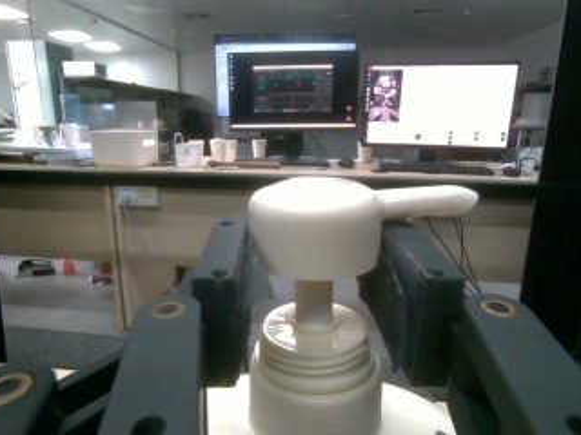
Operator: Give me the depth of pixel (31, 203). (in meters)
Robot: 1.638 meters
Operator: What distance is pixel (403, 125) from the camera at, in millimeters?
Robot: 1783 millimeters
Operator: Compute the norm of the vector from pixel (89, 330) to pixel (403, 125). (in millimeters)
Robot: 1711 millimeters
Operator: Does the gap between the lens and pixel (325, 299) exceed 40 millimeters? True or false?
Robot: true
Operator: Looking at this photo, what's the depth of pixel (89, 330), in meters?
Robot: 1.781 meters
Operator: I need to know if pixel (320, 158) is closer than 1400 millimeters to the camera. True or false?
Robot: false
